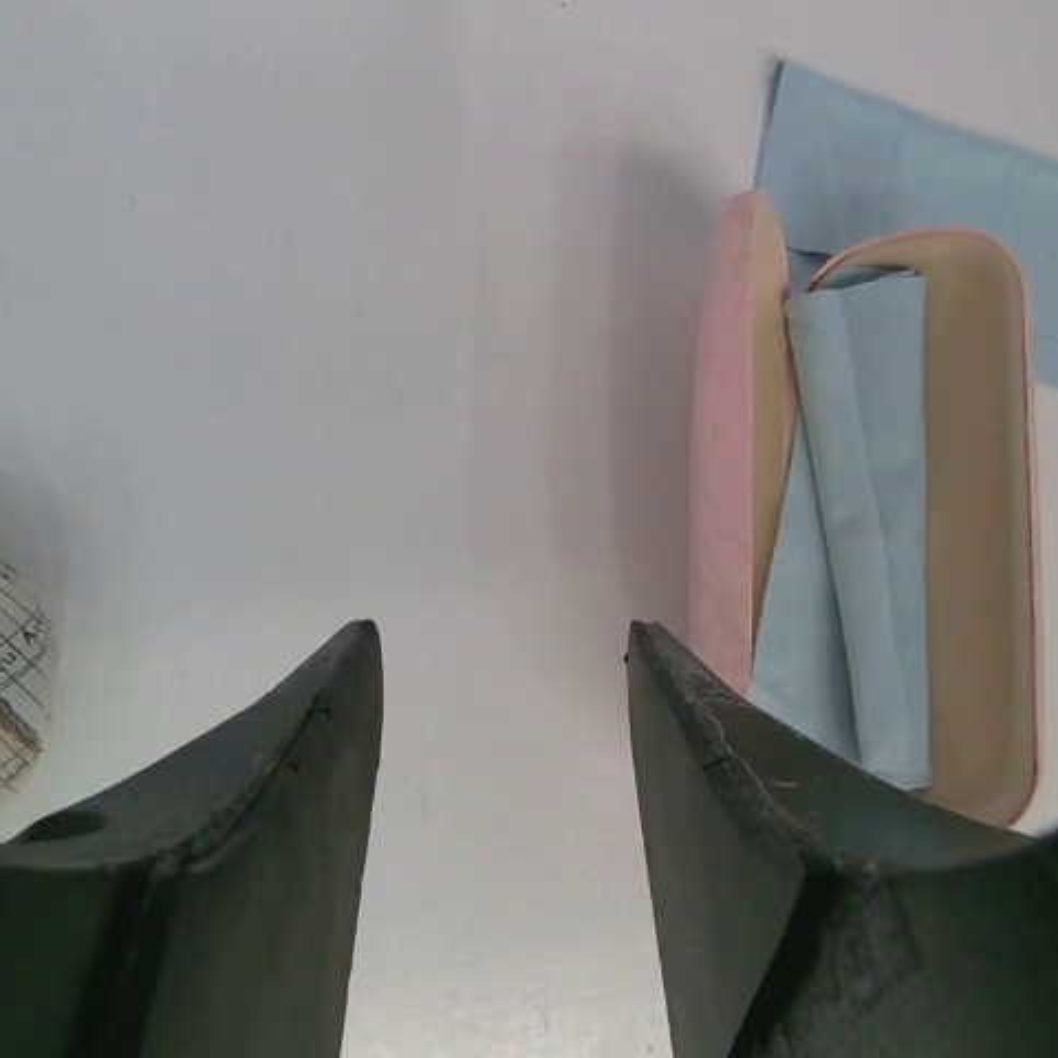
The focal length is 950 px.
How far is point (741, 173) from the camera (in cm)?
28.0
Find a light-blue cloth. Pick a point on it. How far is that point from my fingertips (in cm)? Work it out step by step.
Where the fingertips would meet: at (503, 648), depth ≈ 14.9 cm
Light-blue cloth: at (836, 684), depth ≈ 25.4 cm
Ahead = object depth − fingertip depth = 25.4 − 14.9 = 10.5 cm
Right of the fingertips ≈ 8.7 cm
Down from the fingertips ≈ 2.2 cm
Total distance = √(ahead² + right² + down²) = √(10.5² + 8.7² + 2.2²) = 13.8 cm
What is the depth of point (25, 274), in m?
0.22
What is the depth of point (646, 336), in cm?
26.6
